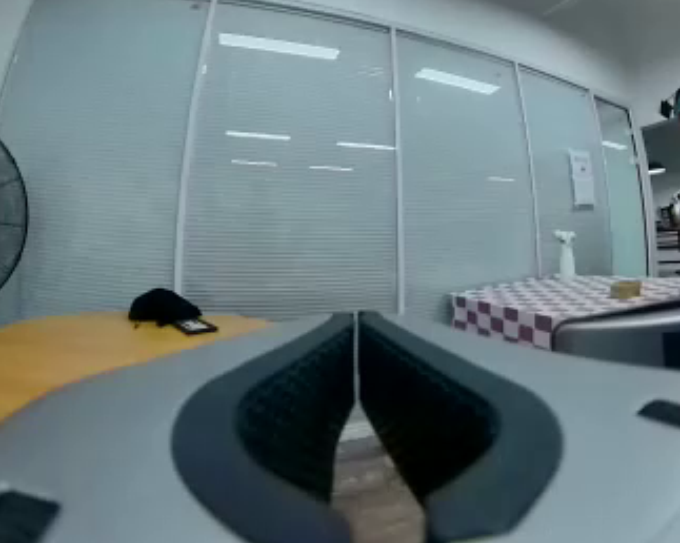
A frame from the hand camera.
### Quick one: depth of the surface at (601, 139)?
222.3cm

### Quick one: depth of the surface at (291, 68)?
140.6cm

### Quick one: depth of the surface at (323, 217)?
156.1cm

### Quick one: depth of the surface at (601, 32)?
222.8cm

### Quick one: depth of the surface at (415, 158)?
166.9cm

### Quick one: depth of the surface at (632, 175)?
242.9cm

